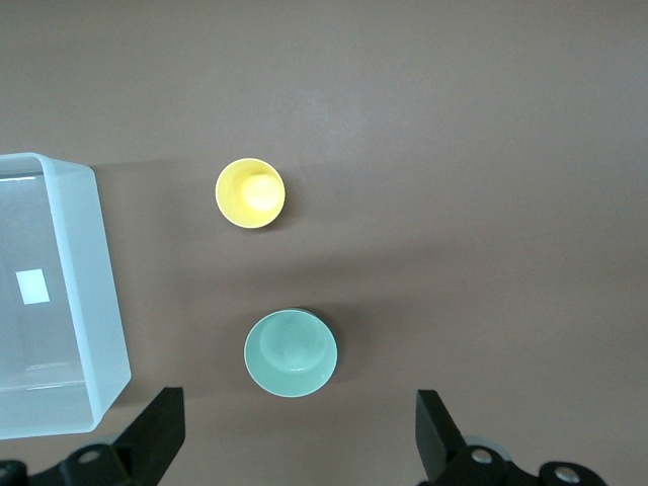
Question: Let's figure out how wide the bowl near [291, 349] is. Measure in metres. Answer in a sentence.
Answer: For the bowl near [291, 349], the width is 0.121 m.

